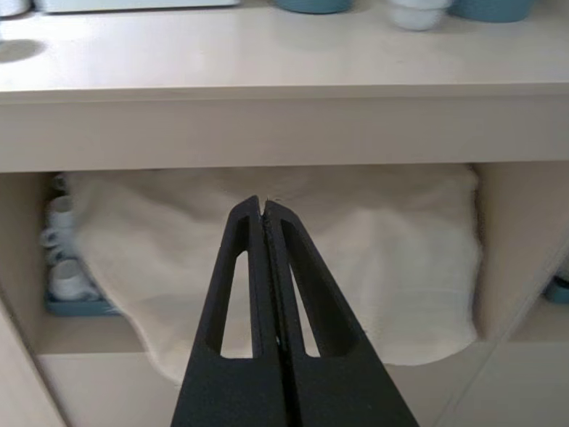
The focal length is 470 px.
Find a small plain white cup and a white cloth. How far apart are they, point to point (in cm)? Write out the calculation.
Small plain white cup: pixel (70, 285), depth: about 84.5 cm
White cloth: pixel (386, 216), depth: about 76.4 cm
Gap across the image: about 55.3 cm
Depth gap = 84.5 - 76.4 = 8.1 cm
Total distance = sqrt(gap across the image^2 + depth gap^2) = sqrt(55.3^2 + 8.1^2) = 55.9 cm
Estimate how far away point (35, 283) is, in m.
0.833
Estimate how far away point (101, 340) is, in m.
0.834
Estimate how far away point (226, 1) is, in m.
0.665
